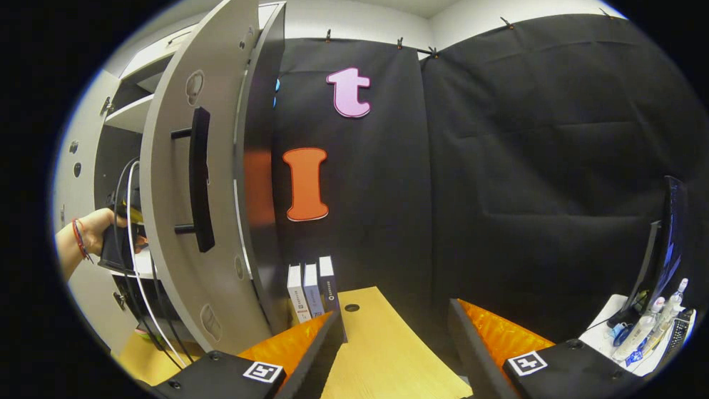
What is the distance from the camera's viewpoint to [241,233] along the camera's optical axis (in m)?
0.393

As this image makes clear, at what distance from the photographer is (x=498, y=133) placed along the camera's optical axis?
763 mm

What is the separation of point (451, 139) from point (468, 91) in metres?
0.299

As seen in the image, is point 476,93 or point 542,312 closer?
point 542,312

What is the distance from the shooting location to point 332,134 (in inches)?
37.02

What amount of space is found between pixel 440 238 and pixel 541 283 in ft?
1.810

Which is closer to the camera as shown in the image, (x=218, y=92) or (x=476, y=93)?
(x=218, y=92)

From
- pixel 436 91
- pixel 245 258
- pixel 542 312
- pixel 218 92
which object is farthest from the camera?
pixel 436 91

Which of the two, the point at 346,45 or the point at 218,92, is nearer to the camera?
the point at 218,92

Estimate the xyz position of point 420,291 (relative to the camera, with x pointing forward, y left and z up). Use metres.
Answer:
(1.056, -0.334, -0.545)

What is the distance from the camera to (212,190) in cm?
28.3

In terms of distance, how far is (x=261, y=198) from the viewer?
21.09 inches

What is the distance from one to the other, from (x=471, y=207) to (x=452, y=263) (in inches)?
12.73

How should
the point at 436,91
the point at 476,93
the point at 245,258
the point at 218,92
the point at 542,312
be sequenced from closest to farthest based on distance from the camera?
the point at 218,92
the point at 245,258
the point at 542,312
the point at 476,93
the point at 436,91

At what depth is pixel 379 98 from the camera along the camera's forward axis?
38.72 inches

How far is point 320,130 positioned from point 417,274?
89.6 centimetres

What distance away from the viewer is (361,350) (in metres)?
0.524

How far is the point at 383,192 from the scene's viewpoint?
100.2cm

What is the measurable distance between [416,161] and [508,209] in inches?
19.38

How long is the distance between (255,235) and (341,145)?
0.640 m

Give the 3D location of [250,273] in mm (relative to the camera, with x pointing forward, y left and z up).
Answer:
(404, 217, -162)

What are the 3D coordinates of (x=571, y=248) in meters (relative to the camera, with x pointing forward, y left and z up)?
(0.490, -0.737, -0.181)

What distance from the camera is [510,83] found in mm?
662
